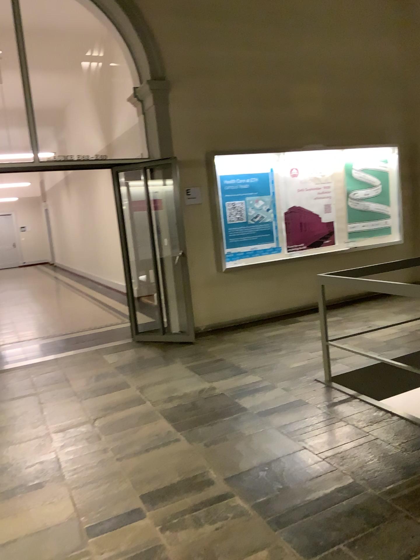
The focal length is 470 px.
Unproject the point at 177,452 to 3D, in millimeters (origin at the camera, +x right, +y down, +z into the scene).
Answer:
(-199, 1118, 2908)

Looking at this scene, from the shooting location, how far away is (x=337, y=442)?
2.85 meters

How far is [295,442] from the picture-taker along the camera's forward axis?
2898 mm

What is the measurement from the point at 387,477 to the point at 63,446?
2025 millimetres

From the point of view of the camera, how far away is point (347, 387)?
12.1 ft

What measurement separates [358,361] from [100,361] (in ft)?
8.47

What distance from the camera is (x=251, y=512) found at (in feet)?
7.45

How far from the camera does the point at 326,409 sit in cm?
332

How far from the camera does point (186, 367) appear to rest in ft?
14.8

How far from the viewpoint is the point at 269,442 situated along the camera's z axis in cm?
293

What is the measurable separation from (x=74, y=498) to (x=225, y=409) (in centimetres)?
131

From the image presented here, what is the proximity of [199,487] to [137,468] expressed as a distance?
447mm

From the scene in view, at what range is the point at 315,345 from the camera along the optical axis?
4840 mm

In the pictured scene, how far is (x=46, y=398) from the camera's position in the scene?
4.00 metres

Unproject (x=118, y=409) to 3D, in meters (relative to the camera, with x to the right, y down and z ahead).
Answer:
(-0.71, 1.06, 3.65)

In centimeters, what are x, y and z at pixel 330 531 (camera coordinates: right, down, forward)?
(54, 116, 209)

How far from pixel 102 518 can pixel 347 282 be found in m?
2.38
